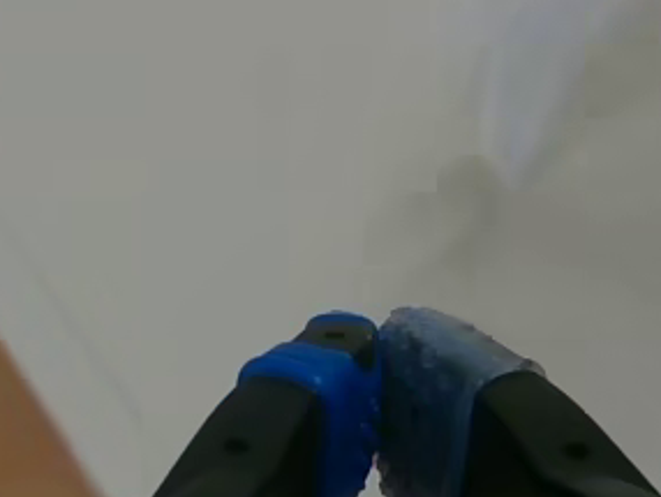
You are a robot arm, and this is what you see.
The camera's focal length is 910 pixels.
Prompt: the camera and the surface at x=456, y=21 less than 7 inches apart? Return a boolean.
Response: false

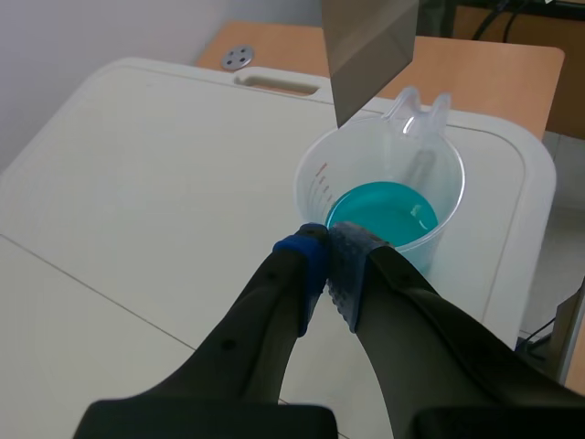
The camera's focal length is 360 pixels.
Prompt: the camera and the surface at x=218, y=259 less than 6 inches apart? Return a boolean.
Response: false

